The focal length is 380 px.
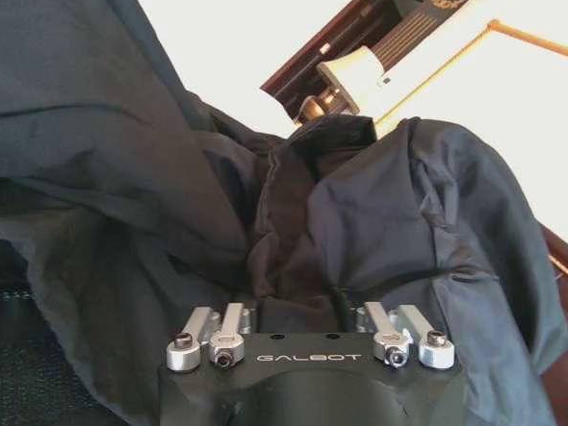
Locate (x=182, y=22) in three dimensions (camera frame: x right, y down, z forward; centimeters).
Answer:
(-87.1, -163.7, 322.1)

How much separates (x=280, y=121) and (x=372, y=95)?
1559mm

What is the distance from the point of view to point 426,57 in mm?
2626

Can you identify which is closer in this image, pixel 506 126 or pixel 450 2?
pixel 506 126

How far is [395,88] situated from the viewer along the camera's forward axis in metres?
2.65

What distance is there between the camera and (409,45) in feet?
9.05

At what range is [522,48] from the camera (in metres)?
2.19

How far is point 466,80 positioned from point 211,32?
2.19 m

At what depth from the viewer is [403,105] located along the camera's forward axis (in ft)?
8.29

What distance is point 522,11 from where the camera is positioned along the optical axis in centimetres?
232.7

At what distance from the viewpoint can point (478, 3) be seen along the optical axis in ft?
8.45

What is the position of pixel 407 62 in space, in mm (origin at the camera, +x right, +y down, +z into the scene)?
(881, -1071, 2706)

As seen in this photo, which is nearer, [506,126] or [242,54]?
[506,126]

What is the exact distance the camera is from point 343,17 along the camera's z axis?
3.55m

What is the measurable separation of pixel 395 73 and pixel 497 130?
0.96m

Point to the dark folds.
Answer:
(285, 219)

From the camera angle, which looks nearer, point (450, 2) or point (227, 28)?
point (450, 2)

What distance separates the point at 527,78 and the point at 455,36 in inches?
26.74
